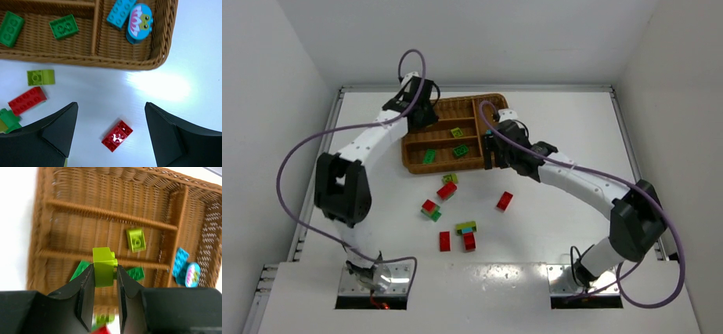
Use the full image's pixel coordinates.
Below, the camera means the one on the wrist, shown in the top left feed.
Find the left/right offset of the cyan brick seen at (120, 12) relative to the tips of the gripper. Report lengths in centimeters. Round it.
right by 2 centimeters

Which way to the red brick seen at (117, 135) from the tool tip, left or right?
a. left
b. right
b.

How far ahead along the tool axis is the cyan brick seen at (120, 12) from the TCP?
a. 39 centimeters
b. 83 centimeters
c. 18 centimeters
c.

